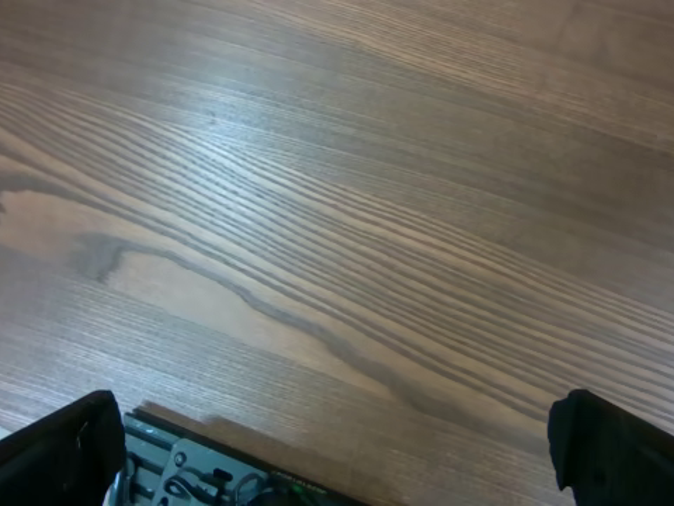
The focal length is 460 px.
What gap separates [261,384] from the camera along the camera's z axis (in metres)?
0.377

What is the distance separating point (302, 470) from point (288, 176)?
24.3 cm

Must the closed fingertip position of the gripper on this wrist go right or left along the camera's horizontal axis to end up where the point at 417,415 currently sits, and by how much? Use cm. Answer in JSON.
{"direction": "right", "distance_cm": 6.5}

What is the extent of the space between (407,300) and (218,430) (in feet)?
0.624

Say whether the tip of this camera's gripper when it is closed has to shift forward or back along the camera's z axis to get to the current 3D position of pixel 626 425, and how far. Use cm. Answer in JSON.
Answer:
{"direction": "back", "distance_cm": 1.9}

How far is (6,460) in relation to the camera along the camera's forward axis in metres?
0.066

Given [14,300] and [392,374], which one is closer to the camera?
[392,374]

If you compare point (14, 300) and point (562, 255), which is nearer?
point (562, 255)

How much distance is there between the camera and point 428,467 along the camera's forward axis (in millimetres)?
359

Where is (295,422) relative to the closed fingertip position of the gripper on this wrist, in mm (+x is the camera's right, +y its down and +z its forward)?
(-34, 104, 277)

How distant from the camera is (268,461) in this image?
37.0cm

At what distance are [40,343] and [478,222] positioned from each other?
39.1 centimetres

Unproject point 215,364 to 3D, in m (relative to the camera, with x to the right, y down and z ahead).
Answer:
(-0.102, 0.093, 0.382)

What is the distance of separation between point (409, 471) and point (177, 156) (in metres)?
0.329

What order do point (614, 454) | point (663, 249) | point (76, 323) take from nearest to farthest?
point (614, 454)
point (663, 249)
point (76, 323)

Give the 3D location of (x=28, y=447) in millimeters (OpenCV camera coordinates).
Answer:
(-48, 30, 70)

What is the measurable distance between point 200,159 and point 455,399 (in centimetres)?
29.6

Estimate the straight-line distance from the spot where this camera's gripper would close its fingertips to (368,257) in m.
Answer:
0.288

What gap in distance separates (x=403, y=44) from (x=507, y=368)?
288 millimetres

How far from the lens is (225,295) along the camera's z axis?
1.272 ft

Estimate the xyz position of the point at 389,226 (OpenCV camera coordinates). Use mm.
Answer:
(44, -22, 382)

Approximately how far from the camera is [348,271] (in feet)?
1.250

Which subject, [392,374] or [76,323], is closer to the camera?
[392,374]

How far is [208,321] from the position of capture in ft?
1.269

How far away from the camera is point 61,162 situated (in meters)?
0.414

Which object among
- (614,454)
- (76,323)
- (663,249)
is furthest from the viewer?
(76,323)

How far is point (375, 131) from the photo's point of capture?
1.283ft
